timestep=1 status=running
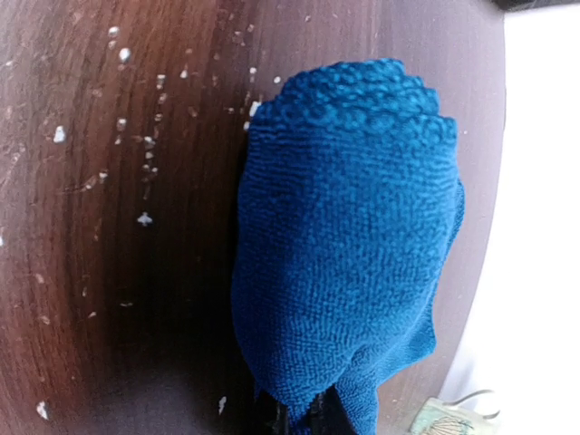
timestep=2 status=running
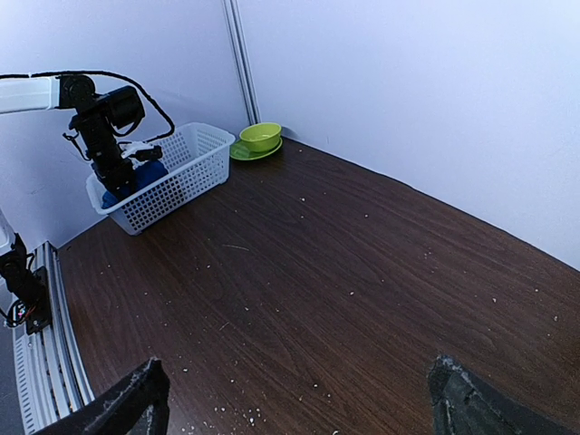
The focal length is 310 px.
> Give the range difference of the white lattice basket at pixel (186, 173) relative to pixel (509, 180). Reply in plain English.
From the viewpoint, the white lattice basket at pixel (186, 173) is farther than pixel (509, 180) by approximately 19.1 centimeters.
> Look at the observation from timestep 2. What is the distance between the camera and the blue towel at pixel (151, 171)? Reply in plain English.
The blue towel at pixel (151, 171) is at a depth of 59.7 centimeters.
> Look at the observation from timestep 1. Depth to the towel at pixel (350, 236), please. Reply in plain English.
The range from the camera to the towel at pixel (350, 236) is 6.5 centimeters.
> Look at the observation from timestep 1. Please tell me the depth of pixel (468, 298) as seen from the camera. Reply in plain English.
Relative to the camera, pixel (468, 298) sits at a depth of 41.7 centimeters.
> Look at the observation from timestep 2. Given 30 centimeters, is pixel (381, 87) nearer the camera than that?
No
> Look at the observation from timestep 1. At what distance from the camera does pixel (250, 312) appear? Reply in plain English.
In camera coordinates, pixel (250, 312) has a depth of 7.3 centimeters.
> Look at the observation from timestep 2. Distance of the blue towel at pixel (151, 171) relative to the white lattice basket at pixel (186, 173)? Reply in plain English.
The Euclidean distance from the white lattice basket at pixel (186, 173) to the blue towel at pixel (151, 171) measures 7.5 centimeters.
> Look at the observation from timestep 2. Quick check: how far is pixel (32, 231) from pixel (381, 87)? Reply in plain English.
Measured in 3D, the distance from pixel (32, 231) to pixel (381, 87) is 92.8 centimeters.
